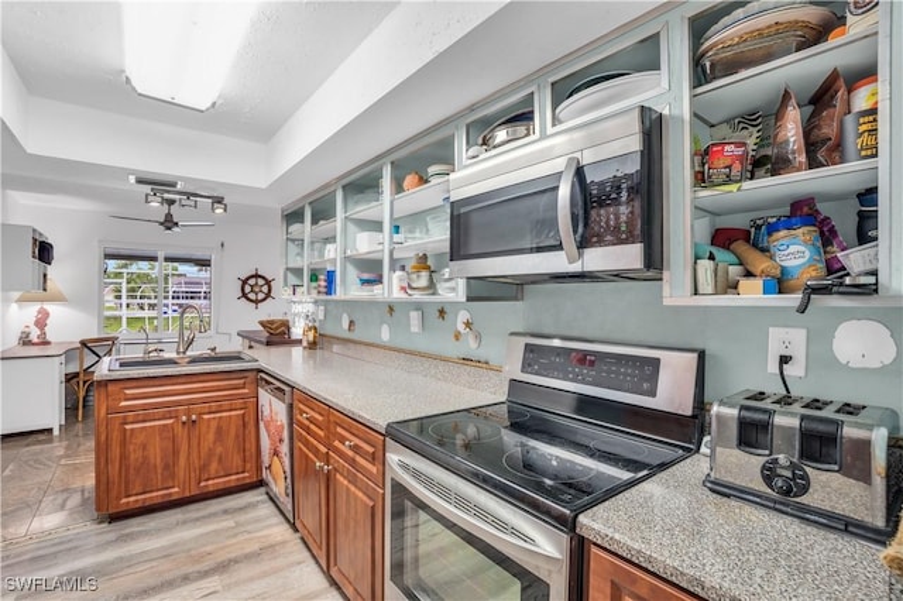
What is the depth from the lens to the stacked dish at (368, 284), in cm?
264.8
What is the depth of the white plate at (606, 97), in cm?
126.2
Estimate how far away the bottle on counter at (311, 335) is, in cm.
349.4
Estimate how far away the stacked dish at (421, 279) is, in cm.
202.3
